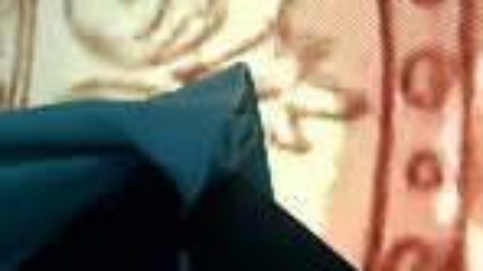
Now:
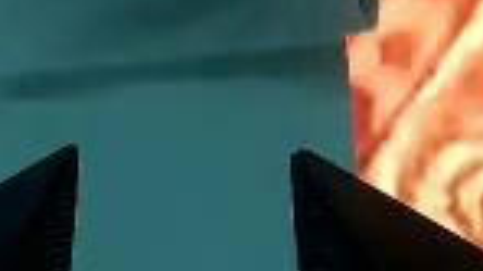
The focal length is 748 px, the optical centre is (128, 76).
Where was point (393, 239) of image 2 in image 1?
on the gripper
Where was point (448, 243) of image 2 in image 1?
on the gripper
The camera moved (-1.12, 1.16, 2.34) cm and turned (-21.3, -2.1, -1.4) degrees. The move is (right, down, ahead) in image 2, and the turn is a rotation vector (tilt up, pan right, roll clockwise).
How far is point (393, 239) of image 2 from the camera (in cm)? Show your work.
In image 1: it moves with the camera, so can't triangulate
Depth by eye ≈ 12.7 cm
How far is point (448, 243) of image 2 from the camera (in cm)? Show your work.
In image 1: it moves with the camera, so can't triangulate
Depth by eye ≈ 12.2 cm
